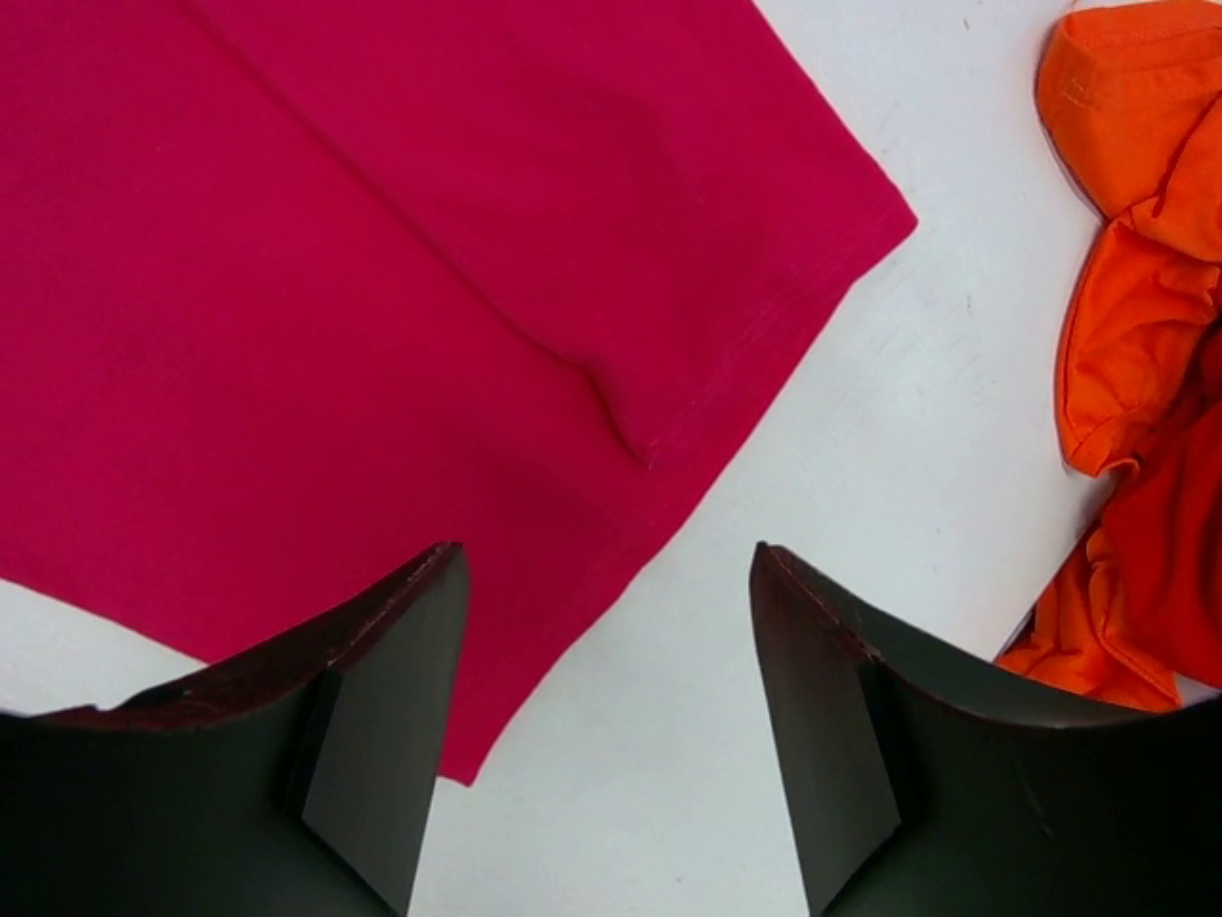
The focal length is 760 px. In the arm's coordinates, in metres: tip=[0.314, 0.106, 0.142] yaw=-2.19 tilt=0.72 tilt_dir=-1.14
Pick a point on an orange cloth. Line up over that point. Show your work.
Orange cloth: pixel (1131, 75)
Where the gripper would land: (455, 426)
Error right in the picture ≈ 0.327 m
Error up in the picture ≈ 0.142 m
Picture right, in the arm's axes = (cos(yaw), sin(yaw)) = (cos(-2.19), sin(-2.19)) = (-0.580, -0.814)
Picture up, in the arm's axes = (-sin(yaw), cos(yaw)) = (0.814, -0.580)
Move = error right × picture right + error up × picture up = 0.327 × (-0.580, -0.814) + 0.142 × (0.814, -0.580) = (-0.074, -0.349) m
Goal = tip + move = (0.314, 0.106) + (-0.074, -0.349) = (0.240, -0.243) m
Length of the move = √((-0.074)² + (-0.349)²) = 0.357 m
Already lined up (within 0.02 m)? 0.357 ≥ 0.02, so no
